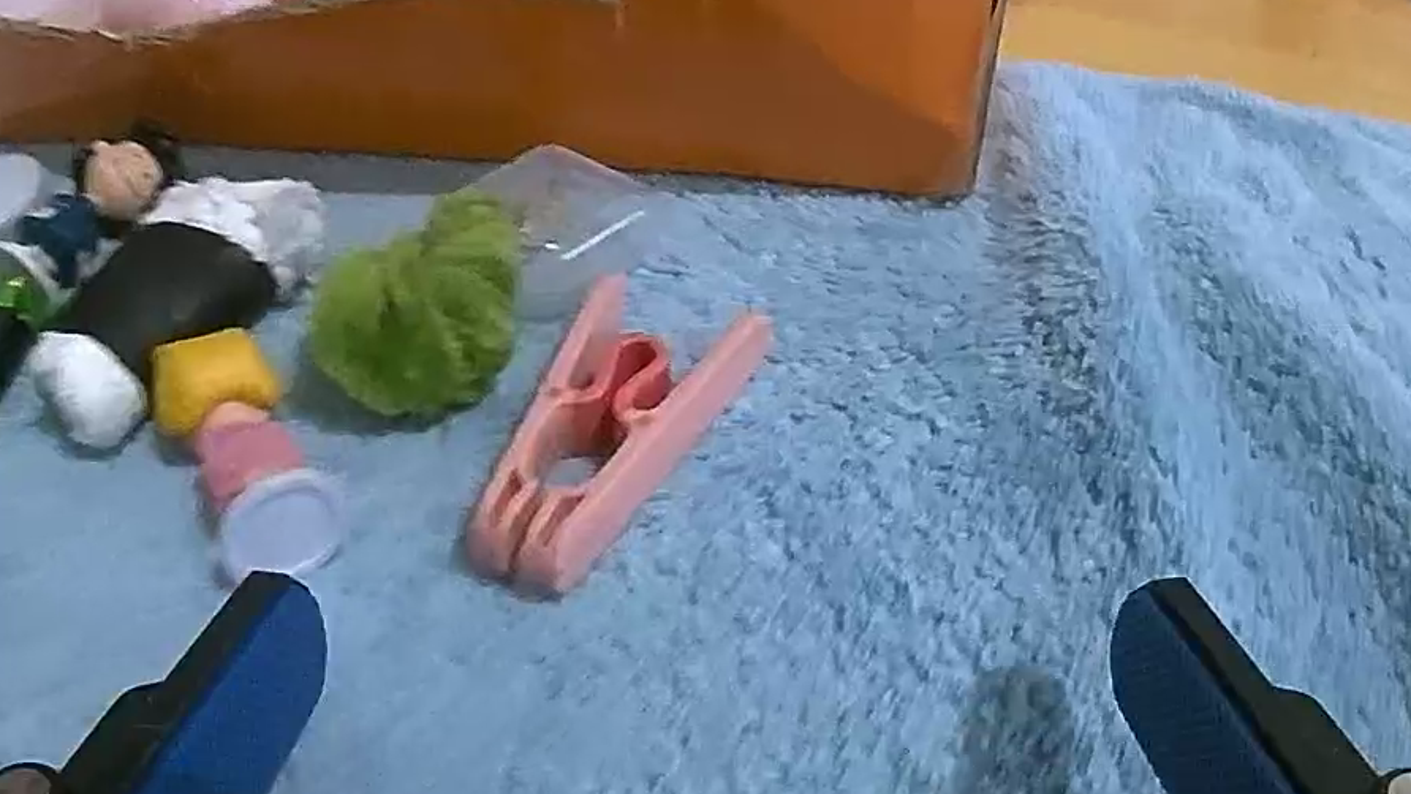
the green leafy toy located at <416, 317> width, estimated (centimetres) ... 3.2
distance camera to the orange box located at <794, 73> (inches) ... 7.4
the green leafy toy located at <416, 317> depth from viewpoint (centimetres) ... 14.7
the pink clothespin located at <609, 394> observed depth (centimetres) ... 15.0
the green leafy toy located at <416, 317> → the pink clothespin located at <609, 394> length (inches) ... 1.3
